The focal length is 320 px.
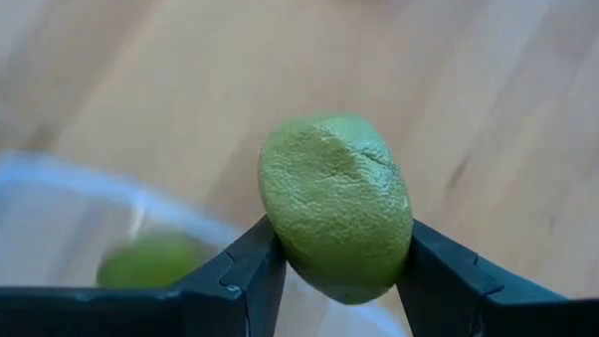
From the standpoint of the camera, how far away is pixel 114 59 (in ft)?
0.659

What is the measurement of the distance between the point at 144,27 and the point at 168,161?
0.086 metres

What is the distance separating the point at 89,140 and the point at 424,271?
0.676 feet

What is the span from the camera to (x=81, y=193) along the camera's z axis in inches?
7.78

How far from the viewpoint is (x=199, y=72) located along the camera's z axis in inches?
8.23

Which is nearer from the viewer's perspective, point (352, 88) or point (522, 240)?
point (352, 88)

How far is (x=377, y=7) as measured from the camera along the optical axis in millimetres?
227

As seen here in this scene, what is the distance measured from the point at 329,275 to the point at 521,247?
0.232m

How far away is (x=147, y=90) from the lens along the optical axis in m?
0.204

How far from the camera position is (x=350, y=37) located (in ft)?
0.736

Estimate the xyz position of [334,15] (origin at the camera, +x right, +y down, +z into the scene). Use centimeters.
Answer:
(2.4, -10.6, 22.3)

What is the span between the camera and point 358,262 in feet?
0.273

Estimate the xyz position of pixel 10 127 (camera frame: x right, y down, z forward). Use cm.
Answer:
(-17.3, -2.4, 19.2)

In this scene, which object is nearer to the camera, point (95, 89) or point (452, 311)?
point (452, 311)

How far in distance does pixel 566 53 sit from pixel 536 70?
0.101 feet

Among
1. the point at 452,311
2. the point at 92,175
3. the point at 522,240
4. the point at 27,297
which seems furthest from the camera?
the point at 522,240

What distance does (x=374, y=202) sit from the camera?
83 mm
